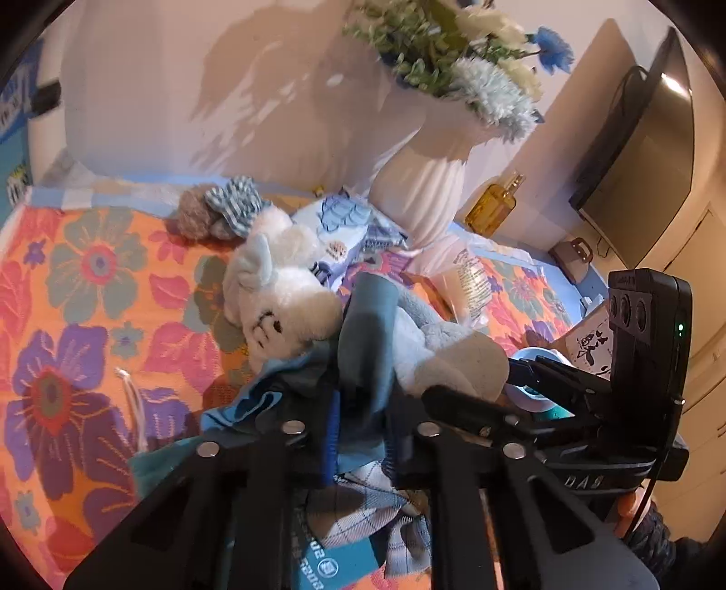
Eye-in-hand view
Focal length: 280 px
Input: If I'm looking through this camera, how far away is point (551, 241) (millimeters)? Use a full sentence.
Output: The depth of point (551, 241) is 598 mm.
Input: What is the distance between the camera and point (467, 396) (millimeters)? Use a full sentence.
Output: Seen from the camera, point (467, 396) lies at a depth of 122 mm.
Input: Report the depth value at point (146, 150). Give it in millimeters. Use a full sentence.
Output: In camera coordinates, point (146, 150) has a depth of 205 mm.
